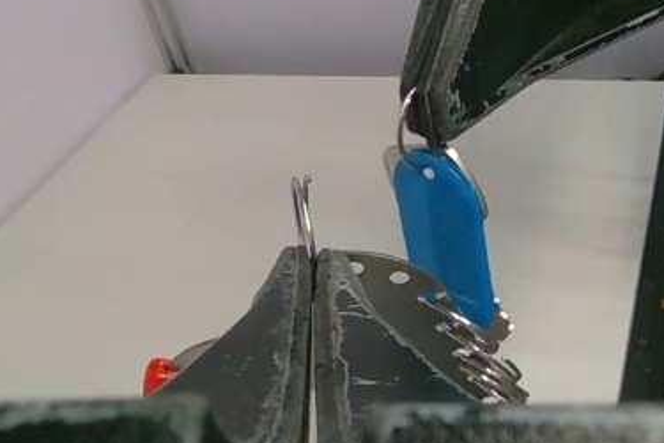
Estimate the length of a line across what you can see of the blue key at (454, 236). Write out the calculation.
Physical size ≈ 1.7 cm
Edges: (406, 246), (486, 230)
Size in pixels = √((486 - 406)² + (246 - 230)²) = 82 px
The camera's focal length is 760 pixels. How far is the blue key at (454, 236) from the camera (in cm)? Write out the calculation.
Depth = focal length × physical size / size in pixels = 760 × 1.7 / 82 = 15.8 cm
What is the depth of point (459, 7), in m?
0.15
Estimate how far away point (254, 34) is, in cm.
109.5
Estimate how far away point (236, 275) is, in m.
0.74
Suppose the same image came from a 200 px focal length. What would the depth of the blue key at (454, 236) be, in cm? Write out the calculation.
Depth = focal length × physical size / size in pixels = 200 × 1.7 / 82 = 4.1 cm
